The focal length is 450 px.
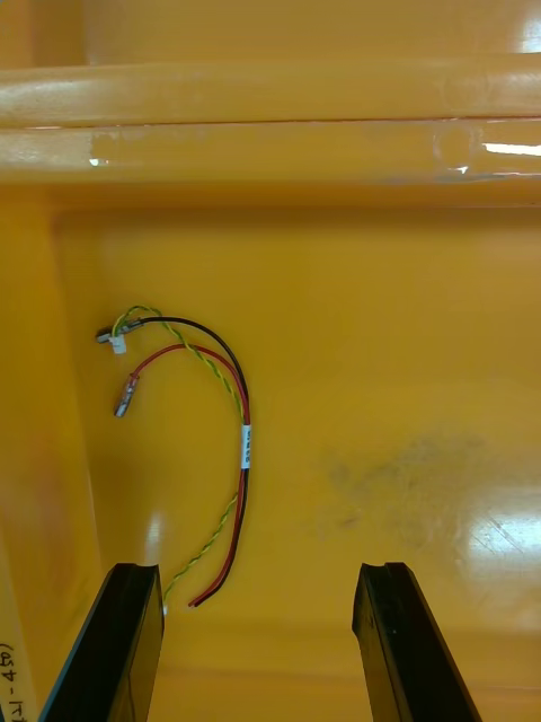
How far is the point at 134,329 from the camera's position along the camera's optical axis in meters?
0.21

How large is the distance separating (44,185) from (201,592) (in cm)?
22.2

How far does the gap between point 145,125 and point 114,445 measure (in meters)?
0.16

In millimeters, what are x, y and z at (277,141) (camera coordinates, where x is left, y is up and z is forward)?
(-5, 61, 124)

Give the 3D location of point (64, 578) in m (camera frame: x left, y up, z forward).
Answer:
(0.096, -0.107, 0.216)

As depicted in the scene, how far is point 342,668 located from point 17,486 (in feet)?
0.70

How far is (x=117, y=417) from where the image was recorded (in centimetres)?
22.3

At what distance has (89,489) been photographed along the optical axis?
0.772ft

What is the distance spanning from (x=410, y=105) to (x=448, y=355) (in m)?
0.12

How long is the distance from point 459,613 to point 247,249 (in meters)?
0.23

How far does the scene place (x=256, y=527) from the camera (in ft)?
0.78

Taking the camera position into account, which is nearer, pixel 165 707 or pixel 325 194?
pixel 325 194

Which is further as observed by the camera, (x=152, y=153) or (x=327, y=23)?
(x=327, y=23)

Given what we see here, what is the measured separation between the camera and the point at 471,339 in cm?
20.0

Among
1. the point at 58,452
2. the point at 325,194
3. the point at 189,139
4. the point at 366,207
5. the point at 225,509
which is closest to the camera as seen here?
the point at 189,139

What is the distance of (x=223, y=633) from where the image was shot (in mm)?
259

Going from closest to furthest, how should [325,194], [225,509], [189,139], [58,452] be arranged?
[189,139] < [325,194] < [58,452] < [225,509]

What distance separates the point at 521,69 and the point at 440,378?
0.410 feet

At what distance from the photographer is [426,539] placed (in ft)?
0.76

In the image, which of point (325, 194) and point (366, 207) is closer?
point (325, 194)

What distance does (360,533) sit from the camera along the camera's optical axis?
233mm

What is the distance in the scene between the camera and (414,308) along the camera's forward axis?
0.650 feet

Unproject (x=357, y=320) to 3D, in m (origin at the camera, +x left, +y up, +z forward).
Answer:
(-0.044, 0.018, 0.201)
